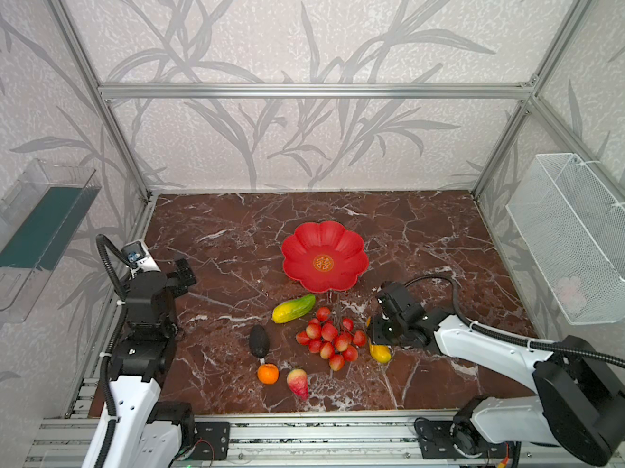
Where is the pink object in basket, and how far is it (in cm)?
(569, 292), 76.0 cm
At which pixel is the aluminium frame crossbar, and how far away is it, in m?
(490, 90), 0.970 m
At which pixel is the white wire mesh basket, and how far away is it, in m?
(583, 270), 0.802 m
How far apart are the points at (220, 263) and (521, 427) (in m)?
0.795
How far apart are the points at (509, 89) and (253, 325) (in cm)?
94.6
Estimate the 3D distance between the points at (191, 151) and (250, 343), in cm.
64.7
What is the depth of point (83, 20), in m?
0.833
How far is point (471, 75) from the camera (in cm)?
95.9
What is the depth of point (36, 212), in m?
0.739
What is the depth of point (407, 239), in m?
1.119
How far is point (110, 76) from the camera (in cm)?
94.3
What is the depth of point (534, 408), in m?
0.513
